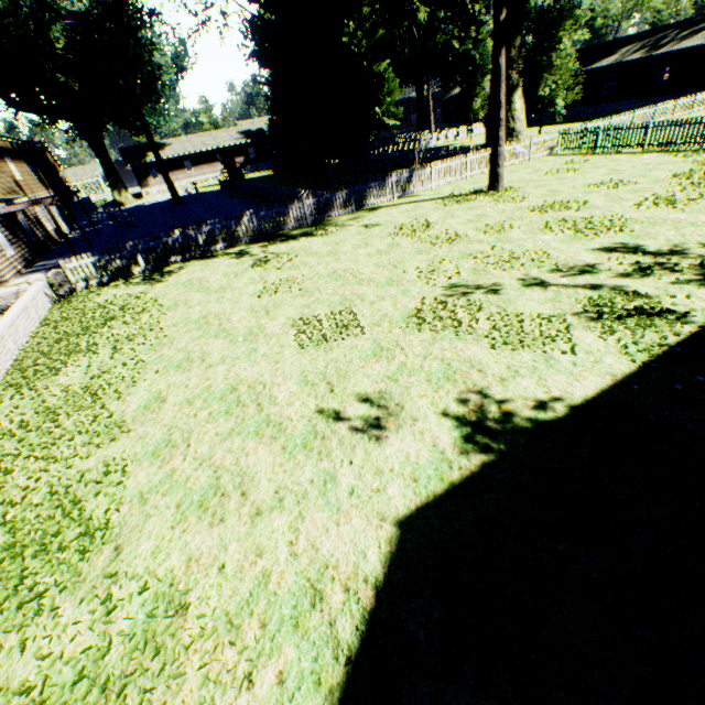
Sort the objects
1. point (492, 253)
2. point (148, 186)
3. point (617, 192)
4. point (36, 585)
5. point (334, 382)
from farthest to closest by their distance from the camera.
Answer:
point (148, 186), point (617, 192), point (492, 253), point (334, 382), point (36, 585)

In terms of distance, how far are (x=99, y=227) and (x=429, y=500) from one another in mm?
37920

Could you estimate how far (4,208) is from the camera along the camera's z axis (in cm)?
1706

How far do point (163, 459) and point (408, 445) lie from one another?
144 inches

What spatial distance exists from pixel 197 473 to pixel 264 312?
16.9 feet

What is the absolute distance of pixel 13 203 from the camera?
69.3 ft

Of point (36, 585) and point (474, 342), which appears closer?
point (36, 585)

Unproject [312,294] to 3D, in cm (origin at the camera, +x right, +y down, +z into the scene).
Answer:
(-111, -160, 976)

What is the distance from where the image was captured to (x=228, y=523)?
4203 millimetres

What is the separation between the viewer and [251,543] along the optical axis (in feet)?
12.9

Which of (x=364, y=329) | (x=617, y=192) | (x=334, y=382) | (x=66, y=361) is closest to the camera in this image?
(x=334, y=382)

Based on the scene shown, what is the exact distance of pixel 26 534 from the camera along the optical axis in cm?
449

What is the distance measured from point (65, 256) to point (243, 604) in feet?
85.8

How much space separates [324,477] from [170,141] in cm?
6685

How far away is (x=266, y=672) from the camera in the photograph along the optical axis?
2.96 meters

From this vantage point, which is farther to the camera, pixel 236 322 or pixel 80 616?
pixel 236 322

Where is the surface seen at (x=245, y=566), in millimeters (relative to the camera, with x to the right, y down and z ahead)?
(-1140, 2273, 3740)

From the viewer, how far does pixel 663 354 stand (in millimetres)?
5359

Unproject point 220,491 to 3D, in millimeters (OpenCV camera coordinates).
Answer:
(-1724, 1825, 4617)

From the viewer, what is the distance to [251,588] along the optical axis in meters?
3.54

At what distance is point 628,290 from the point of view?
23.4 feet

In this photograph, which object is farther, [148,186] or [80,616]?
[148,186]

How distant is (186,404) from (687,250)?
1137 cm
